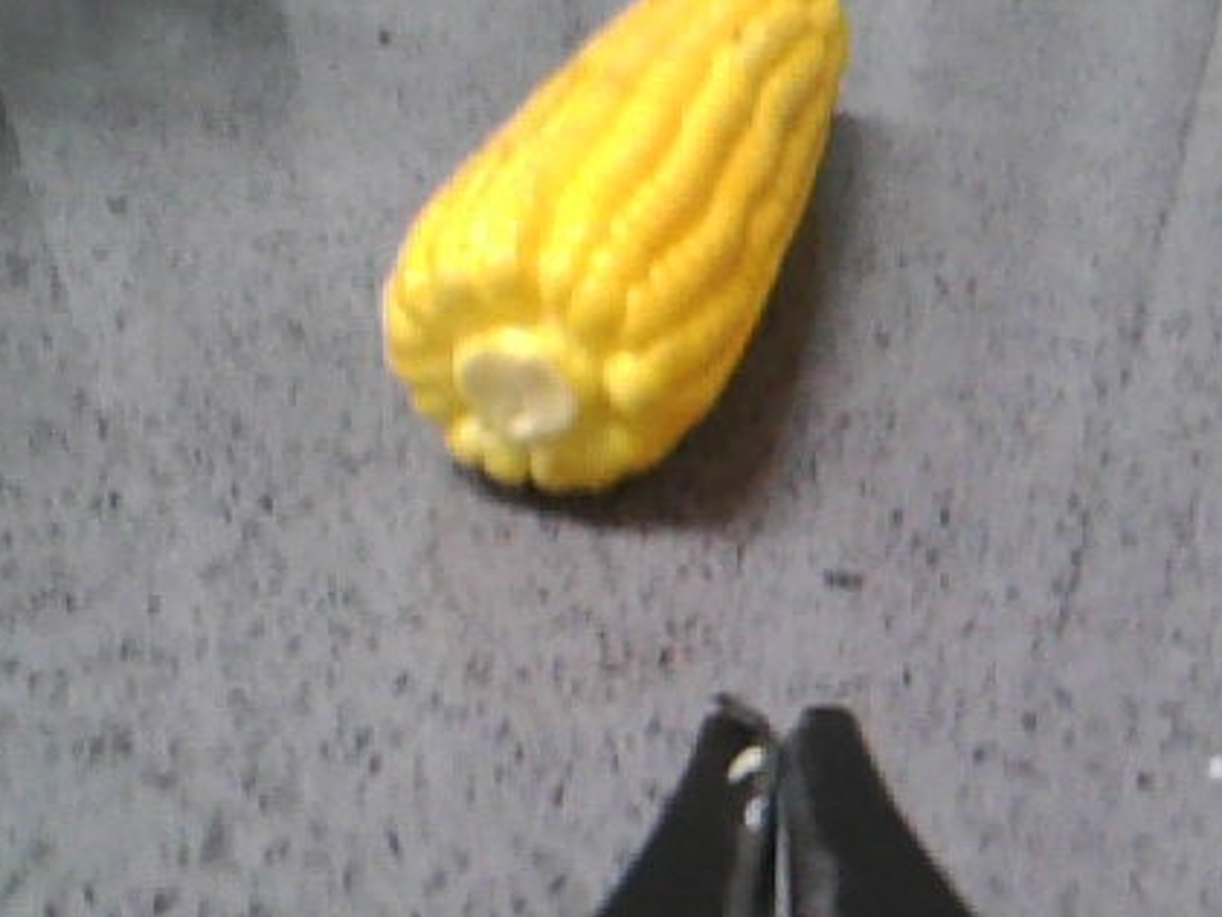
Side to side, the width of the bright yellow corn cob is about 5.2 cm.
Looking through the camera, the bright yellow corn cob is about 19.3 cm away.
